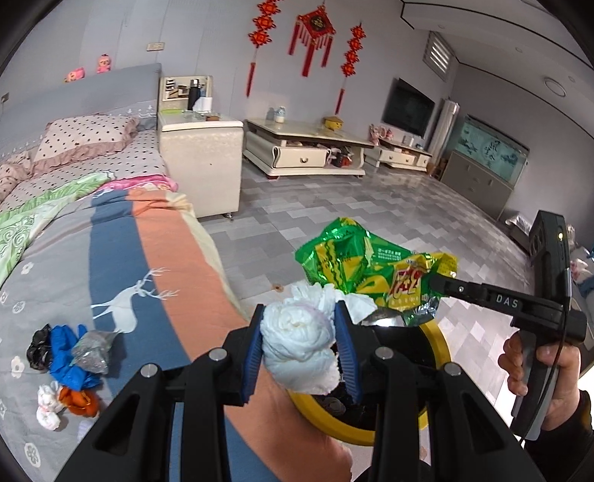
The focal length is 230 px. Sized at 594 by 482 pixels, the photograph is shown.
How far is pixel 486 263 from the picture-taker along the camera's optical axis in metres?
1.79

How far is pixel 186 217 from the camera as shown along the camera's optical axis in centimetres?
50.2

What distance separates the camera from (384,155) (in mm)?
3297

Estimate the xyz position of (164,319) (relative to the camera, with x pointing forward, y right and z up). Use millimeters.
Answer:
(285, -193, -112)

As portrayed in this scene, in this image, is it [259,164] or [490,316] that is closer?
[490,316]

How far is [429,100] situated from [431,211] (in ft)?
9.11

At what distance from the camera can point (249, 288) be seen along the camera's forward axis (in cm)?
103.2

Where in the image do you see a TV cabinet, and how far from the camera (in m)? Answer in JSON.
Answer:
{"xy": [303, 150], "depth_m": 2.025}

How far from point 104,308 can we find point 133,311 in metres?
0.06

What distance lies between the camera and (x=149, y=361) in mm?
229

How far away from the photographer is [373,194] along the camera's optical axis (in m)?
2.36

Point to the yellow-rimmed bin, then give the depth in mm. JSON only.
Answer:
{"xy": [440, 336], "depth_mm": 318}

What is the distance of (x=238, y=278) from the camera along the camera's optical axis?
106.5 cm

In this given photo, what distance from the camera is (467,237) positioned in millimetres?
2123

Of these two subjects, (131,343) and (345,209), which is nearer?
(131,343)

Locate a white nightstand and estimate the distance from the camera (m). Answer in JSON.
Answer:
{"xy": [201, 161], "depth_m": 1.115}

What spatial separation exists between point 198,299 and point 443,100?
5689 millimetres

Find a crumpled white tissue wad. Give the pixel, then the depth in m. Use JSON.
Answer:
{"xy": [296, 336], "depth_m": 0.094}

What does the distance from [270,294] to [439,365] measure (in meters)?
0.83

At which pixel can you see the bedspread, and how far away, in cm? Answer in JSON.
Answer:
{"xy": [140, 260], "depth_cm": 35.9}

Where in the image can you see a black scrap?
(40, 347)

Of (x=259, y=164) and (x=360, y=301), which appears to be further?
(x=259, y=164)

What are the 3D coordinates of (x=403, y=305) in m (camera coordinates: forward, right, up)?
(0.198, 0.101, -0.060)
